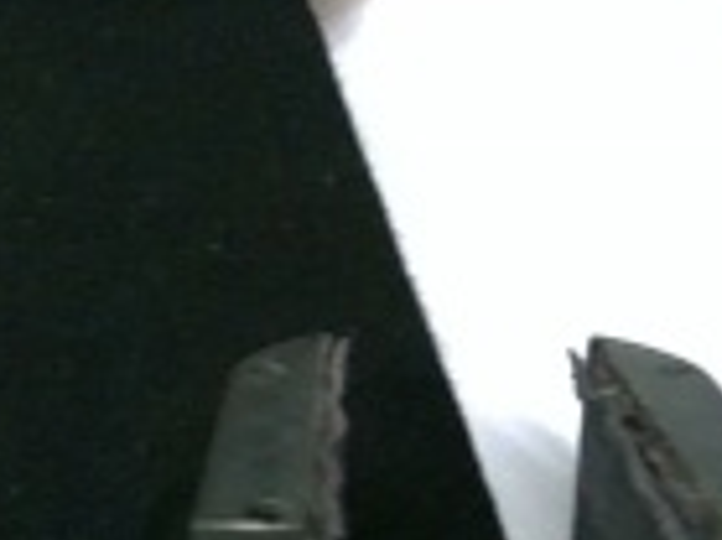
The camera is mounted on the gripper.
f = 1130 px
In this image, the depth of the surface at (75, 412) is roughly 11 centimeters.
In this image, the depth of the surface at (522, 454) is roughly 11 centimeters.
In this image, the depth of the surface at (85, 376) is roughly 11 centimeters.
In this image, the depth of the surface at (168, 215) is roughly 12 centimeters.
